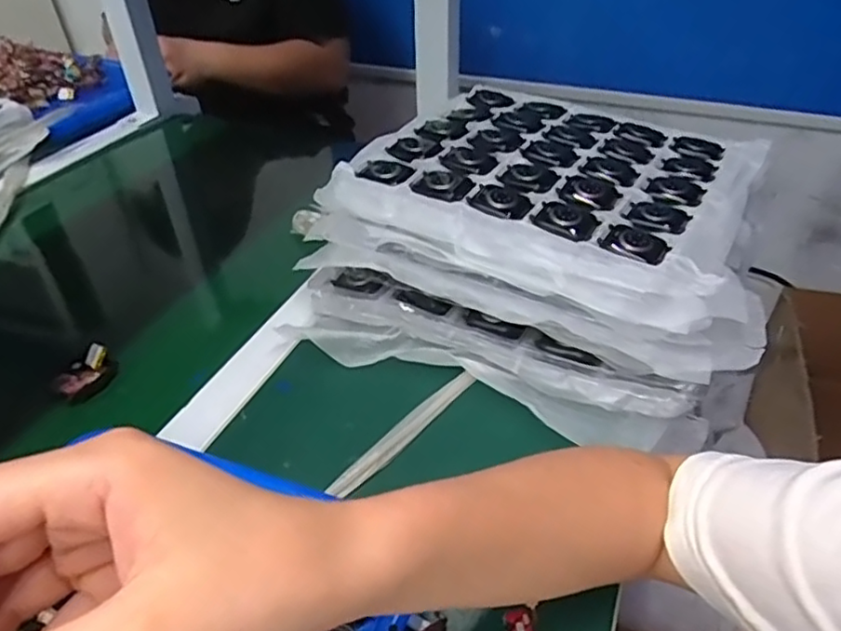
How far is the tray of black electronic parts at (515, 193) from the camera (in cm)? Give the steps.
Edge pixels: (315, 193), (736, 274)
True size ≈ 35.6 cm
Size in pixels = √((736 − 315)² + (274 − 193)²) = 429 px
Focal length ≈ 630 px
Depth = focal length × true size ÷ size in pixels = 630 × 35.6 ÷ 429 = 52.3 cm
